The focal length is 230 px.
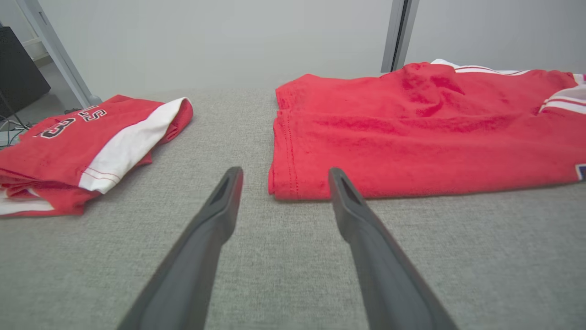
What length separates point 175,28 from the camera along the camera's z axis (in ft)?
2.090

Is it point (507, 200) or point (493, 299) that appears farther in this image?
point (507, 200)

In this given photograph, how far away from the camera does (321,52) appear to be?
65.8cm

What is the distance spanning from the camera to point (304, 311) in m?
0.123

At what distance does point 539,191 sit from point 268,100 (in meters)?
0.299

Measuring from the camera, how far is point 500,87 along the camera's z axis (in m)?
0.279

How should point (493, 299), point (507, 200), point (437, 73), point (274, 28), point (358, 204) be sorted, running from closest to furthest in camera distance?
1. point (358, 204)
2. point (493, 299)
3. point (507, 200)
4. point (437, 73)
5. point (274, 28)

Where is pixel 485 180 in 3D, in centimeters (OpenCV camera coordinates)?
(14.7, 1.7, 16.3)

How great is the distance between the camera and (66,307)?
0.133m

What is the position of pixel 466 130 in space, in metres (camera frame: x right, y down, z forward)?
(0.164, -0.026, 0.204)

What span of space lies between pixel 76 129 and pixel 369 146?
0.922 feet

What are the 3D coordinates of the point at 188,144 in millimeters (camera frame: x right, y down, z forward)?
(-116, -15, 251)

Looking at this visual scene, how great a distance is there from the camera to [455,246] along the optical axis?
0.460 feet

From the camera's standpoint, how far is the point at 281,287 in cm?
13.3

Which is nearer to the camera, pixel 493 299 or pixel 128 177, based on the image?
pixel 493 299

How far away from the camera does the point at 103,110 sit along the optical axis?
249 mm

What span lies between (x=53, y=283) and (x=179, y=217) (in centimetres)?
9.3

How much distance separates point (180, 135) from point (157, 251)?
0.492ft

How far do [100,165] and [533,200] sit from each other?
35.2 centimetres

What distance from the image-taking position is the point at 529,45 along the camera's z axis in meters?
0.592

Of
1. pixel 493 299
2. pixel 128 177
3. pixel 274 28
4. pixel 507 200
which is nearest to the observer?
pixel 493 299

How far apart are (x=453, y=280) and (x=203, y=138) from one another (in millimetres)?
253

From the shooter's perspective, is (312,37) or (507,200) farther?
(312,37)
